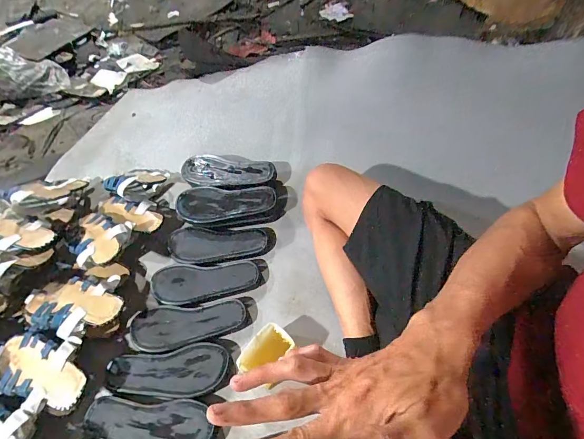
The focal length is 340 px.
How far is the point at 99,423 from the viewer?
1.930 feet

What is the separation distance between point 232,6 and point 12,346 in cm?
138.7

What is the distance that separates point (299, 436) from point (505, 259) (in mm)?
263

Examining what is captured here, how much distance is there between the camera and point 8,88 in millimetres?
1138

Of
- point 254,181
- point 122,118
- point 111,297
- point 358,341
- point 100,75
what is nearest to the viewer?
point 358,341

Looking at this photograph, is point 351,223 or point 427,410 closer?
point 427,410

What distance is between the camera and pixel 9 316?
737 mm

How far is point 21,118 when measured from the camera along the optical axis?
1.134m

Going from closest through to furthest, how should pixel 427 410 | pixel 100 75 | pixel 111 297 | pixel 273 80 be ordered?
1. pixel 427 410
2. pixel 111 297
3. pixel 273 80
4. pixel 100 75

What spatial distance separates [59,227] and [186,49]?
74.6cm

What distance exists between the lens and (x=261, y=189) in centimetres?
78.5

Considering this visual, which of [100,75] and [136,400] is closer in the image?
[136,400]

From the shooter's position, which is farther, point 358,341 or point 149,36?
point 149,36

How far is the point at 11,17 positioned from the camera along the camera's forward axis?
1523 millimetres

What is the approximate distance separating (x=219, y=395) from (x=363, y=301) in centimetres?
32.1

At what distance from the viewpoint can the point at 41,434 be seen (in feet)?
1.939

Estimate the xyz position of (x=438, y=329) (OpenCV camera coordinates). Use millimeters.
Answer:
(122, 92, 284)

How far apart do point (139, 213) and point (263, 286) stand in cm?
34.7

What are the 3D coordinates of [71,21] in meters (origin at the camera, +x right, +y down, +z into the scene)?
(-0.940, -0.846, 1.451)

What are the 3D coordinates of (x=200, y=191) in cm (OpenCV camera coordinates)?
(-22.1, -6.8, 81.5)

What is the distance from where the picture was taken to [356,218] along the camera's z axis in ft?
1.929

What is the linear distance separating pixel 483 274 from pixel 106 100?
1285 mm

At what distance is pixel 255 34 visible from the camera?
4.106ft
